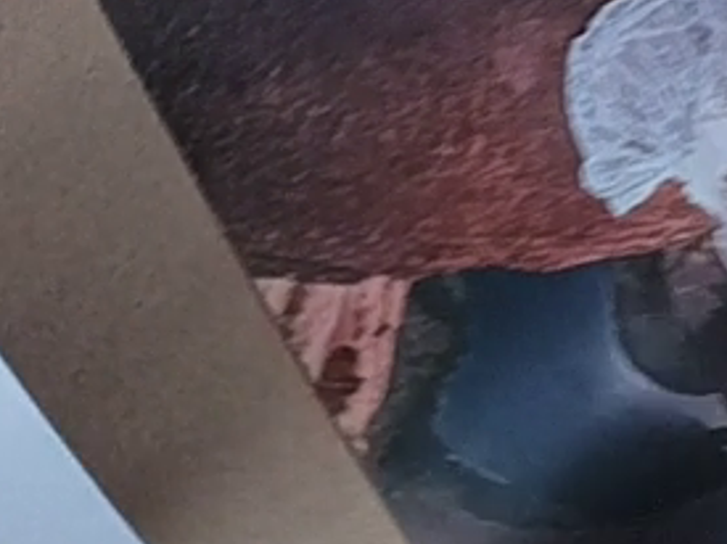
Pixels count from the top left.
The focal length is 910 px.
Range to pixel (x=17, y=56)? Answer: Approximately 16.8 centimeters.
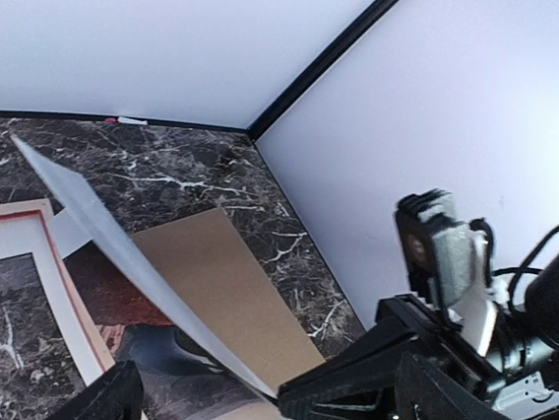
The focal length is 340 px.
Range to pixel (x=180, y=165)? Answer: Approximately 60.4 centimeters.
